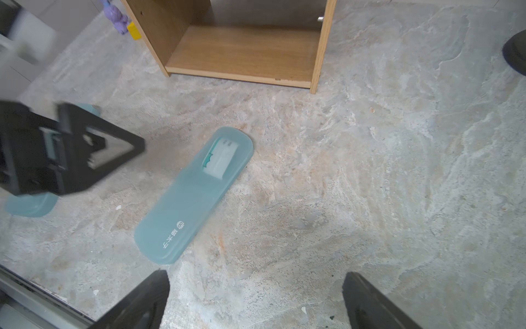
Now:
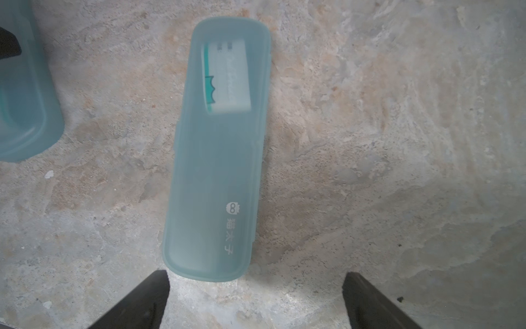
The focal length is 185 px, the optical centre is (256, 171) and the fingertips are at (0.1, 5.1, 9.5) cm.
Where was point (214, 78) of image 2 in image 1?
[212, 155]
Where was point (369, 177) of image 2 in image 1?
[312, 226]
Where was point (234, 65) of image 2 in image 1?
[226, 153]
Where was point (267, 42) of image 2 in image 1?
[249, 144]
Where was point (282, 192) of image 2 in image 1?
[255, 230]
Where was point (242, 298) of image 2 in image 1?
[220, 303]
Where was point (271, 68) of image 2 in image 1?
[254, 155]
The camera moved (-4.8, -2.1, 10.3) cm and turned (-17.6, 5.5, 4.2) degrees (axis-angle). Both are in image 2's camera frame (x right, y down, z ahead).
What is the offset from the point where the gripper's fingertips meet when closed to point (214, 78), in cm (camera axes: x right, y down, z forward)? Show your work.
Match in image 1: (212, 155)
Lens distortion: small, but non-square pixels can throw off triangulation
Depth ~ 17.2 cm
Right of the camera ~ -4.0 cm
Down from the camera ~ -8.1 cm
From the fingertips = (right, down, depth) - fingertips = (-4.0, -8.1, 17.2) - (0.1, 5.1, 9.5) = (-4.1, -13.2, 7.7) cm
Between the fingers? no
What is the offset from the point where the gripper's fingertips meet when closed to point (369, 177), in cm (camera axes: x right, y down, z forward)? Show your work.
Match in image 1: (312, 226)
Lens distortion: small
With the camera's turn undone = (312, 226) rotated by (17.6, -5.5, -4.2) degrees = (293, 164)
Disparity in x = 293 - 369 = -76 px
Pixels from centre = 293 - 256 = 37 px
Depth = (focal length * move right - pixels from centre * move ahead) / disparity = (185 * (-4.8) - 37 * 10.3) / (-76) = (-888 - 381.1) / (-76) = -1269.1 / (-76) = 16.7 cm
Right of the camera = (x - centre x) * depth / focal length = (369 - 256) * 16.7 / 185 = 10.2 cm
Down from the camera = (y - centre y) * depth / focal length = (177 - 171) * 16.7 / 185 = 0.5 cm
From the fingertips = (right, down, depth) - fingertips = (10.2, 0.5, 16.7) - (0.1, 5.1, 9.5) = (10.1, -4.6, 7.2) cm
Between the fingers? no
